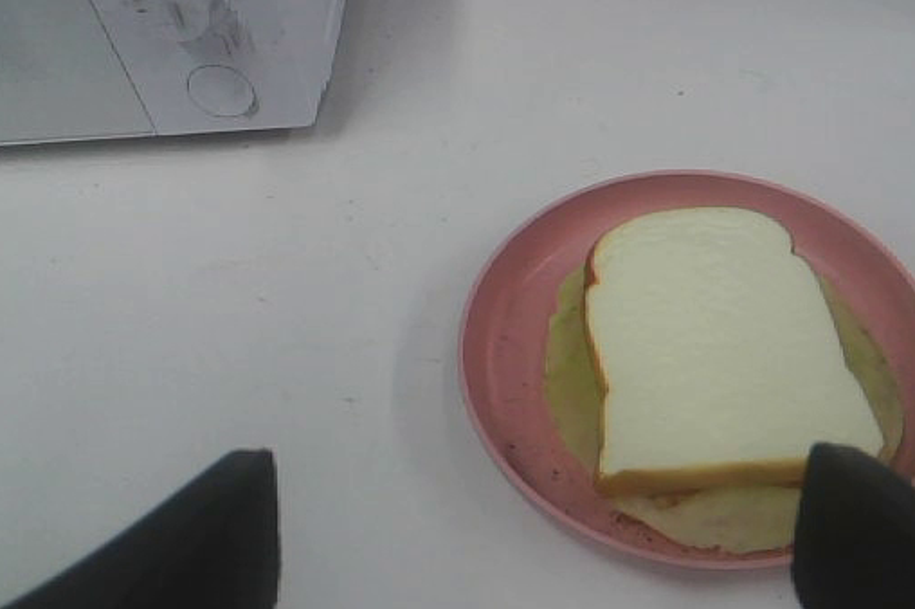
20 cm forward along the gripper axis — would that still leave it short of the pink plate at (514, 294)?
Yes
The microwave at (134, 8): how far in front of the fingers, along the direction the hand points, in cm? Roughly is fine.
38 cm
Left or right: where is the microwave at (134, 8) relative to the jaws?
Left
